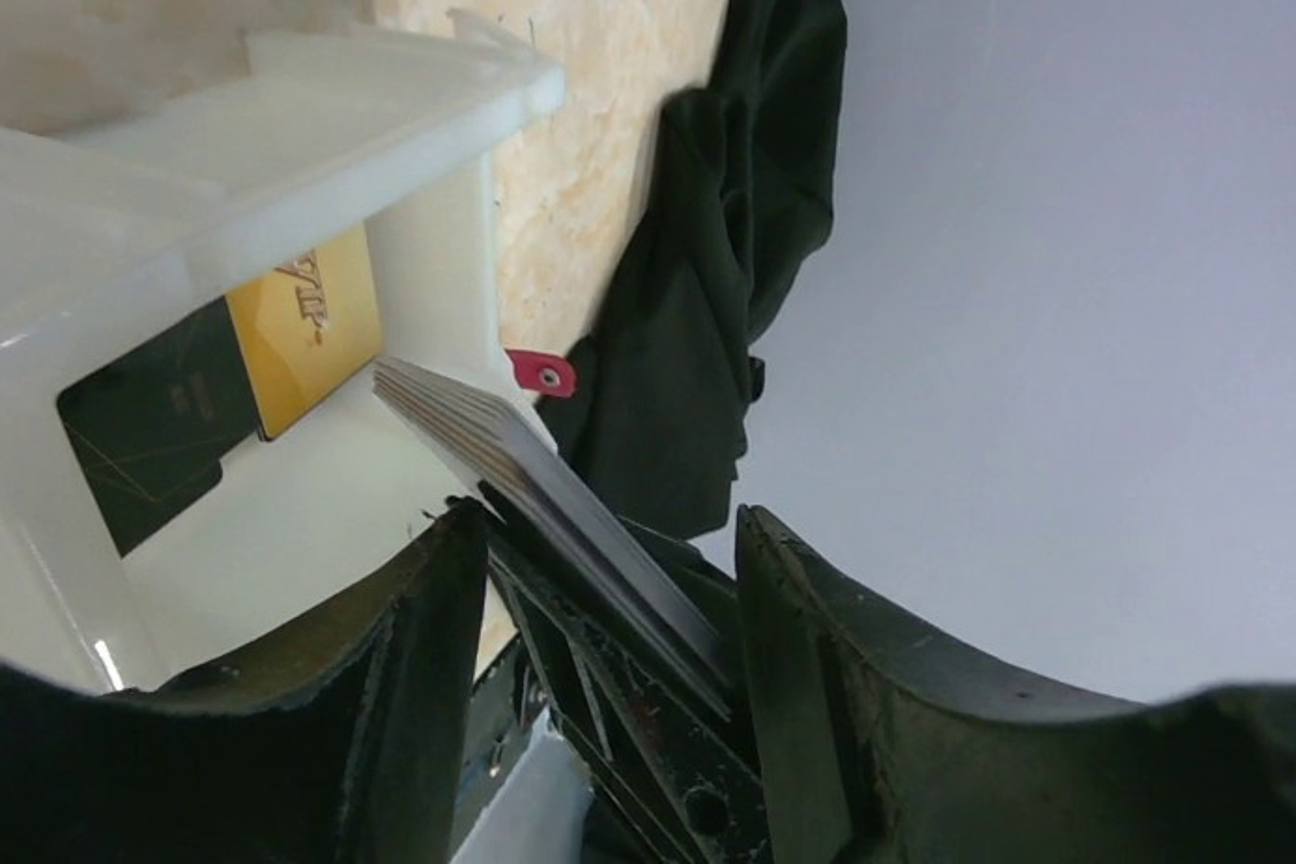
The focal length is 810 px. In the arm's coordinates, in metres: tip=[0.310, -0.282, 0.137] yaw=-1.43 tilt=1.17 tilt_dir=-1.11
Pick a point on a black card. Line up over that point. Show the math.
Black card: pixel (158, 414)
Where the gripper would land: (154, 385)
Error right in the image ≈ -0.001 m
Error up in the image ≈ -0.007 m
Image right, in the arm's axes = (cos(yaw), sin(yaw)) = (cos(-1.43), sin(-1.43)) = (0.140, -0.990)
Image up, in the arm's axes = (-sin(yaw), cos(yaw)) = (0.990, 0.140)
Move = error right * image right + error up * image up = -0.001 * (0.140, -0.990) + (-0.007) * (0.990, 0.140) = (-0.007, 0.000) m
Goal = tip + move = (0.310, -0.282) + (-0.007, 0.000) = (0.303, -0.282) m
Distance to move = sqrt((-0.007)^2 + 0.000^2) = 0.007 m
Lined up before the move (within 0.02 m)? 0.007 < 0.02, so yes
